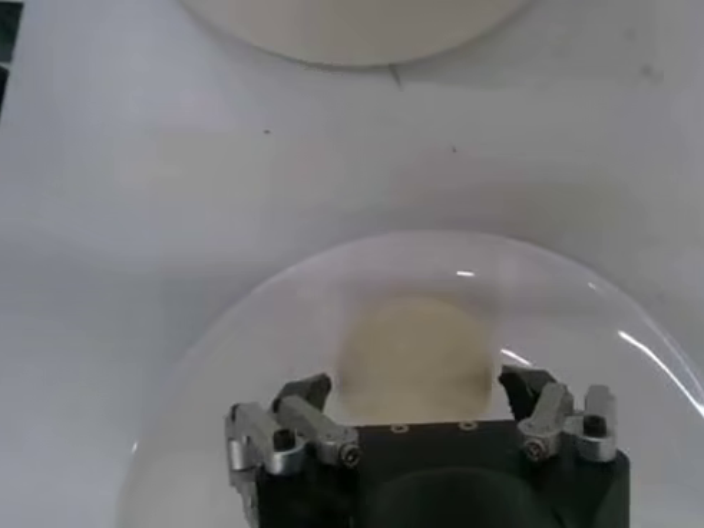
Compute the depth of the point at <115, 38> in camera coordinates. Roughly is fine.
30 cm
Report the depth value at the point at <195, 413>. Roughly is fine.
25 cm
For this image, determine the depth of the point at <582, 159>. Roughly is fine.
27 cm
